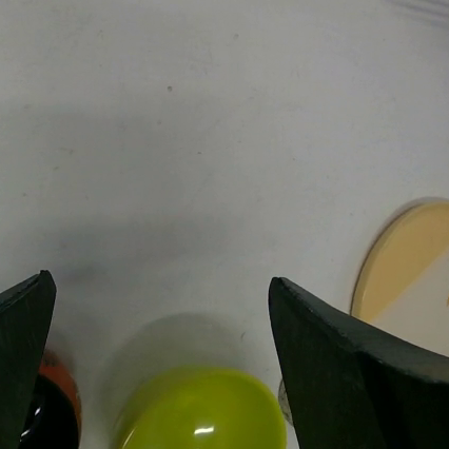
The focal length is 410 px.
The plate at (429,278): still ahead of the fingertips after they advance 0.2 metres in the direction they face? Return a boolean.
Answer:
False
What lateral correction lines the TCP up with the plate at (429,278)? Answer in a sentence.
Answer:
The lateral offset of the plate at (429,278) from the gripper fingertips is 0.242 metres right.
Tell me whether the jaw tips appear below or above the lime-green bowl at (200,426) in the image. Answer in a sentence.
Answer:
The jaw tips appear above the lime-green bowl at (200,426) in the image.
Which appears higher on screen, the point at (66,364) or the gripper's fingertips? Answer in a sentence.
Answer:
In the image, the gripper's fingertips appear higher than the point at (66,364).
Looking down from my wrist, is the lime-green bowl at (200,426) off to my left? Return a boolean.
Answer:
False
